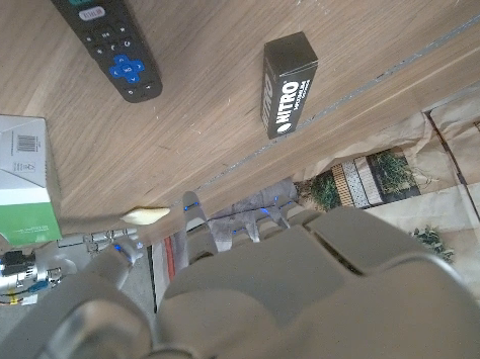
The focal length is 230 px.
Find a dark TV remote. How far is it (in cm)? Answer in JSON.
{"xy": [99, 18], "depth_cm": 15.5}
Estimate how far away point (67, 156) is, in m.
0.31
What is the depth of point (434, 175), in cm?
50.6
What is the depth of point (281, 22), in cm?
22.1
